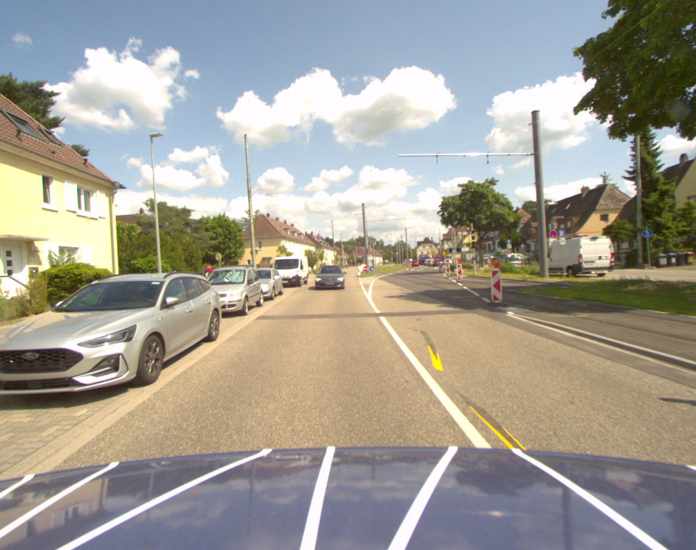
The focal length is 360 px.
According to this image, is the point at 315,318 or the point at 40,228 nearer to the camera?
the point at 315,318

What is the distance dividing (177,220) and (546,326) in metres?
45.5

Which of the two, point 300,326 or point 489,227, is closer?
point 300,326

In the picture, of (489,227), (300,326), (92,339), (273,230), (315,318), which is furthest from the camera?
(273,230)

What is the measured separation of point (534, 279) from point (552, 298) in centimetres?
934

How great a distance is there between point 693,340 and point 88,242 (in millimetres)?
21240

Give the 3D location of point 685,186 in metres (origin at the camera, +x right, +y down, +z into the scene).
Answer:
(27.77, -7.29, 31.14)

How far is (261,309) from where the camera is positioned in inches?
524

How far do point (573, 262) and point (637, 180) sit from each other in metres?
12.1

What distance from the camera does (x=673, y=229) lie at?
27457mm

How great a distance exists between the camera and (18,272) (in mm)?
12877

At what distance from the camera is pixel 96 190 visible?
17.2 metres

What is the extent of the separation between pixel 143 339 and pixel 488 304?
11.9 meters

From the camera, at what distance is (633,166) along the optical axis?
28.9 metres

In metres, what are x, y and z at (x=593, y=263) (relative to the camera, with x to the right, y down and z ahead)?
(14.53, -0.70, 22.27)

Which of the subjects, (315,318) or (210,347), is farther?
(315,318)

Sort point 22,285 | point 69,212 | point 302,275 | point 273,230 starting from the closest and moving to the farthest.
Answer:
point 22,285, point 69,212, point 302,275, point 273,230

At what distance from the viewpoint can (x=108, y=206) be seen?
1813cm

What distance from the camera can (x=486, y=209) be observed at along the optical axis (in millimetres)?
39729

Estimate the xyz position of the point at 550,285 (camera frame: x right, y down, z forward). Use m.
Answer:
(10.52, 0.54, 19.47)

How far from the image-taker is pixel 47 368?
3812mm

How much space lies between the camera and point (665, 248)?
27066 millimetres

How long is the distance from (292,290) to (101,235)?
10.5 m
